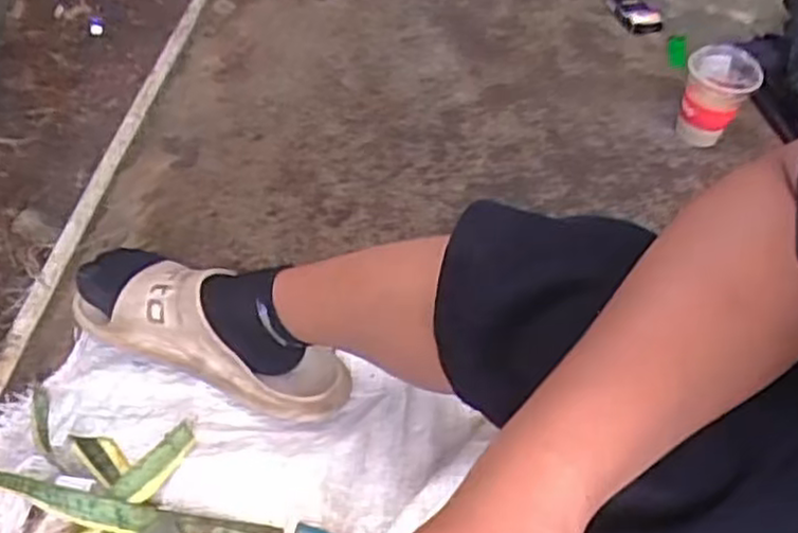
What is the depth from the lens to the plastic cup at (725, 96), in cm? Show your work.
Edge pixels: (712, 45), (712, 146)
Actual size across the view ≈ 13.6 cm
Size in the image = 146 − 45 = 101 px
Focal length ≈ 780 px
Depth = focal length × actual size ÷ size in the image = 780 × 13.6 ÷ 101 = 105.0 cm
